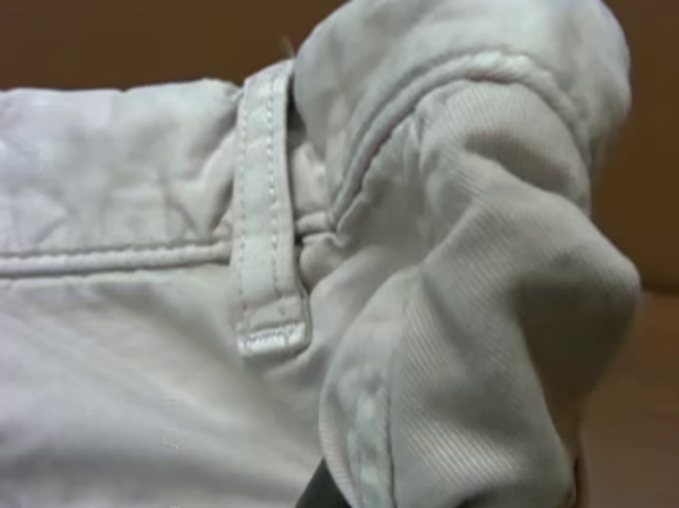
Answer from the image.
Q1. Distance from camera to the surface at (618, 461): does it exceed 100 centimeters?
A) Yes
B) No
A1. B

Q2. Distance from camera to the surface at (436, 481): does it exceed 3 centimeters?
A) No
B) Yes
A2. B

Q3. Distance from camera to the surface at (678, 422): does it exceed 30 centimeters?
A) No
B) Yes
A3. B

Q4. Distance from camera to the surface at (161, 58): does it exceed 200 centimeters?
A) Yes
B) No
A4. B

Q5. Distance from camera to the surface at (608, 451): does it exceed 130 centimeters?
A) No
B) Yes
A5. A

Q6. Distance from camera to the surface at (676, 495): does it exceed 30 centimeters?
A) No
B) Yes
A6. B

